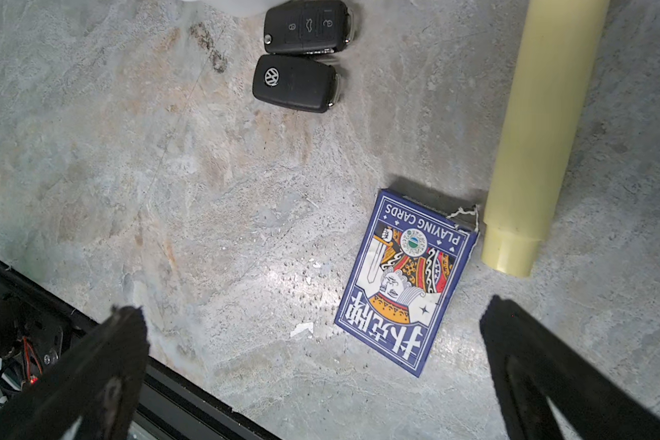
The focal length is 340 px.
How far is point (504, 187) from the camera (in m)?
0.184
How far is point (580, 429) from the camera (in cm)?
7.0
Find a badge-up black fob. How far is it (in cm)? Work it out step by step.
Pixel: (295, 82)
Opposite edges: (254, 75), (337, 89)
Apparent size = sqrt((337 - 254)^2 + (89 - 75)^2) = 84 px
Actual size ≈ 6.5 cm
Distance from the camera = focal length * actual size / apparent size = 340 * 6.5 / 84 = 26.3 cm
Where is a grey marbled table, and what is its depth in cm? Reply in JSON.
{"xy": [139, 188], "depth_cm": 32.8}
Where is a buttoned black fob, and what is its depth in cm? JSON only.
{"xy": [307, 26], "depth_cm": 24.5}
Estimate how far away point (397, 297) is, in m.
0.206
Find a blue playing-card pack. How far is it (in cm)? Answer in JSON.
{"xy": [403, 283], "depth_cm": 20.5}
